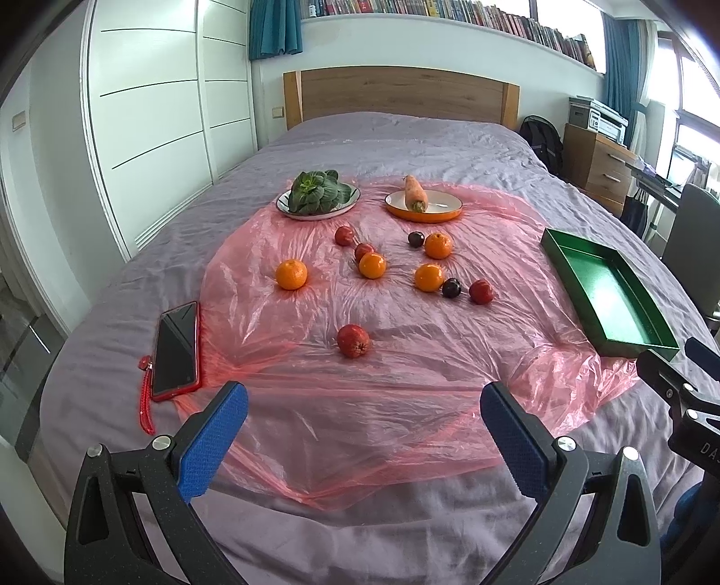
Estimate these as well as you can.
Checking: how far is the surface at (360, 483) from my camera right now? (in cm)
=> 19 cm
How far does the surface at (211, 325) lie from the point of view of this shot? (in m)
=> 0.33 m
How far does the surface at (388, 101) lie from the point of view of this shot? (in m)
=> 1.41 m
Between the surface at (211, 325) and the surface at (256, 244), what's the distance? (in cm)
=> 16 cm
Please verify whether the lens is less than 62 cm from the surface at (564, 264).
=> Yes
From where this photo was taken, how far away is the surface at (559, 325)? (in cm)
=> 30 cm
